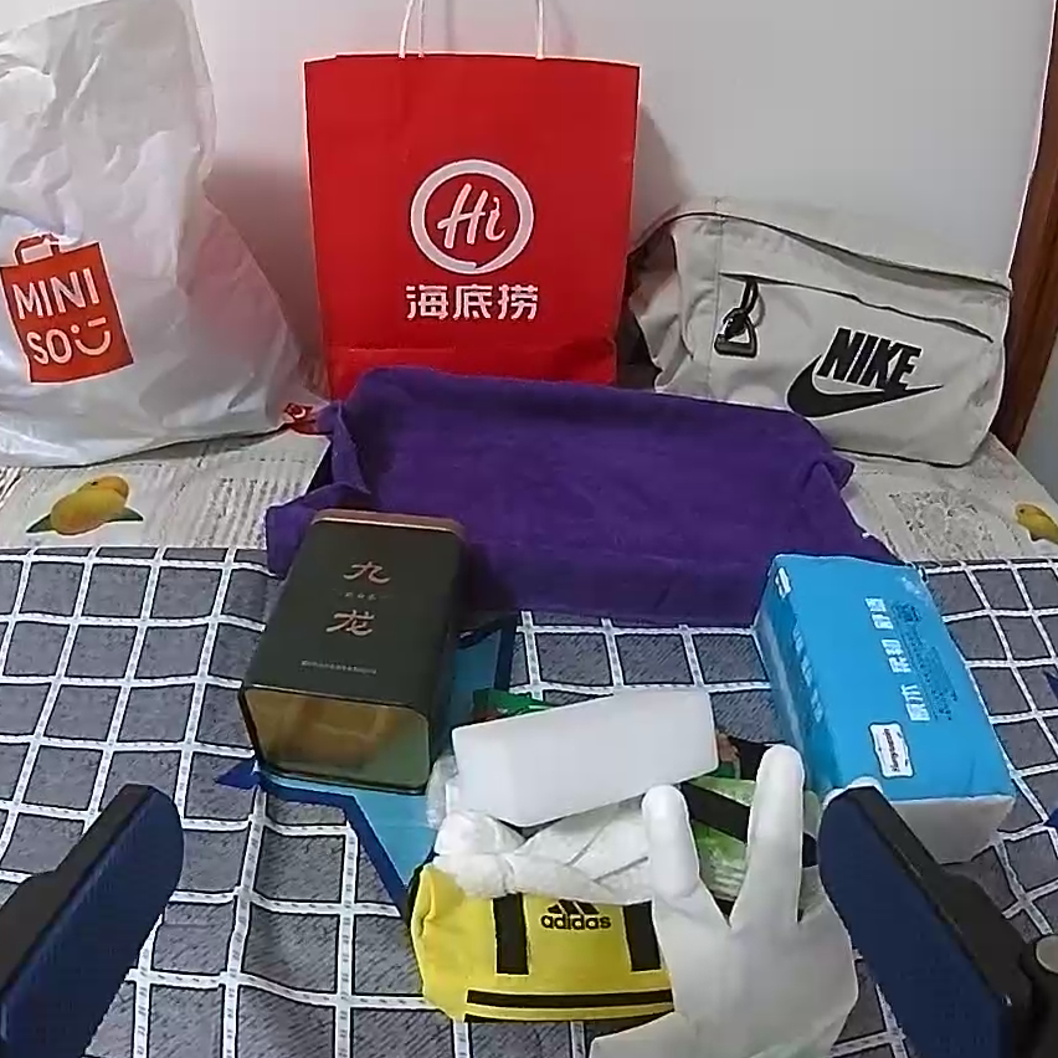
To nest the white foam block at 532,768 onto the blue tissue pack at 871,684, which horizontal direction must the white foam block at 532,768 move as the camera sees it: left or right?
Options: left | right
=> right
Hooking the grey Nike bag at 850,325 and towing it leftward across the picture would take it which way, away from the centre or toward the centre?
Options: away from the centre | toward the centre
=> toward the centre
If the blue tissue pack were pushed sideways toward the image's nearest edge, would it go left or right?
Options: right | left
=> right
